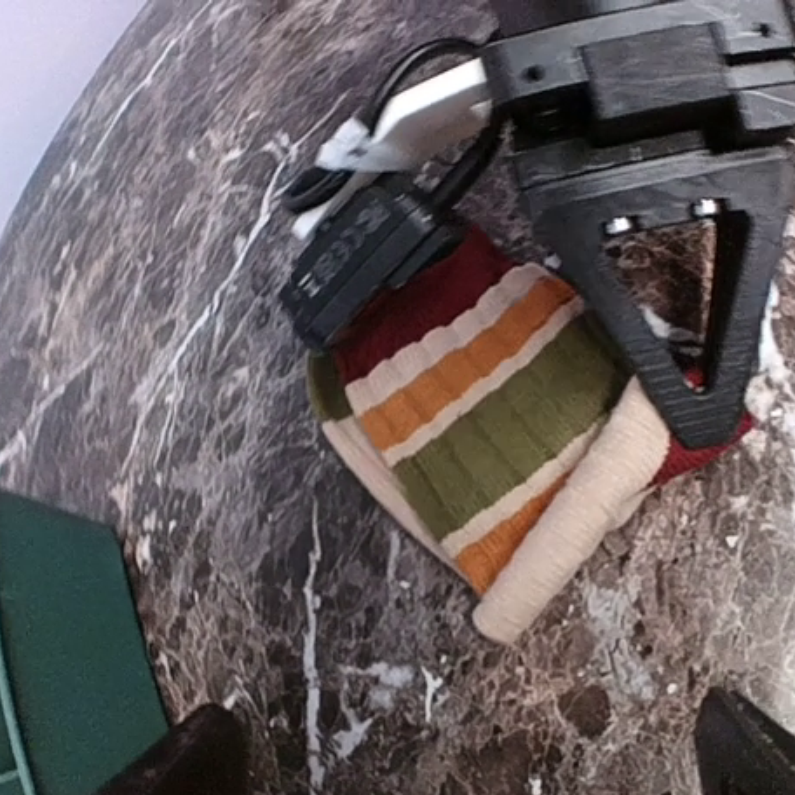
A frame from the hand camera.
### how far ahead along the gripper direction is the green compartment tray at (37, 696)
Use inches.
1.6 inches more.

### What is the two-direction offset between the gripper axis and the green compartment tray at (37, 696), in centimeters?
Move 14.7 centimeters left and 6.2 centimeters down.

